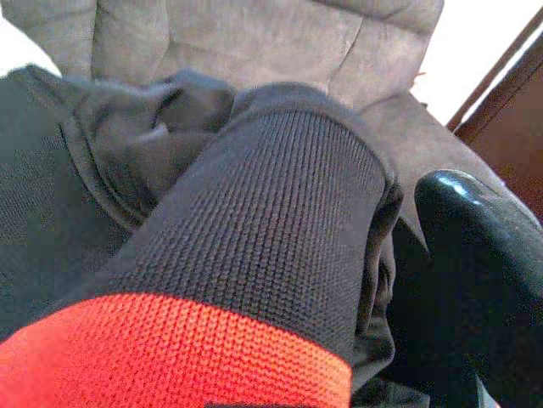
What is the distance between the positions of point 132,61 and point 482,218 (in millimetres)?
798

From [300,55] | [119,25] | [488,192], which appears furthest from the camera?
[300,55]

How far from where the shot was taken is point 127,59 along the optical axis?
0.725m

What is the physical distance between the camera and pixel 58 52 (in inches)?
26.85

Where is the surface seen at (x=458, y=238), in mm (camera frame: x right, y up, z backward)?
(43, -9, -80)

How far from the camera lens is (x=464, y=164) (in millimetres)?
822

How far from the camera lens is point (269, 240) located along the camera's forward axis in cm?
6.1

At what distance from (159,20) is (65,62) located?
0.208 m

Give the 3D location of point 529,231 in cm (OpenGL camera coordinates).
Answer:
(4.9, -0.6, -6.6)

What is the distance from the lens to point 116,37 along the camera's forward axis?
70.6 centimetres

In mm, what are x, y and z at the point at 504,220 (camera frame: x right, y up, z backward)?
(46, -4, -68)

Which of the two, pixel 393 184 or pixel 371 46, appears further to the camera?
pixel 371 46

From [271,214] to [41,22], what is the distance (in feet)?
2.659

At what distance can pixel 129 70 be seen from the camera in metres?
0.736

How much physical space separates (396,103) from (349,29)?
25.1cm

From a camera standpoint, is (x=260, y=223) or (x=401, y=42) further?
(x=401, y=42)

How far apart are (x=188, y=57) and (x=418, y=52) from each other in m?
0.649

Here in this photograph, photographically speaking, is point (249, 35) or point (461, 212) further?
point (249, 35)

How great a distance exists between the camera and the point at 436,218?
8.7 centimetres

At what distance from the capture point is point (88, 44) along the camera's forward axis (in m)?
0.709

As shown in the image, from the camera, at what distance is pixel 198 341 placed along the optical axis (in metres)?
0.054

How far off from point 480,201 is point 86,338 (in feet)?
0.259

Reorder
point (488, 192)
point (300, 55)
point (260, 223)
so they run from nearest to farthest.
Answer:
point (260, 223), point (488, 192), point (300, 55)
